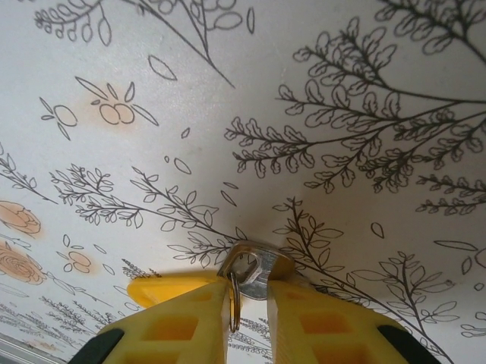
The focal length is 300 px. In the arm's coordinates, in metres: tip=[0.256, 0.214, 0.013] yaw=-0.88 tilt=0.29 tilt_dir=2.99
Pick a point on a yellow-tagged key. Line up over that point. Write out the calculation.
Yellow-tagged key: pixel (254, 271)
Where the gripper would land: (251, 283)
Gap right in the image: about 0.001 m
Gap up in the image: about 0.007 m
Image right, in the arm's axes = (cos(yaw), sin(yaw)) = (cos(-0.88), sin(-0.88)) = (0.637, -0.771)
Image up, in the arm's axes = (-sin(yaw), cos(yaw)) = (0.771, 0.637)
Move = gap right * image right + gap up * image up = 0.001 * (0.637, -0.771) + 0.007 * (0.771, 0.637) = (0.006, 0.004) m
New position = tip + move = (0.256, 0.214) + (0.006, 0.004) = (0.262, 0.218) m
Length of the move = sqrt(0.006^2 + 0.004^2) = 0.007 m
Lined up to begin with (within 0.02 m)? 0.007 < 0.02, so yes
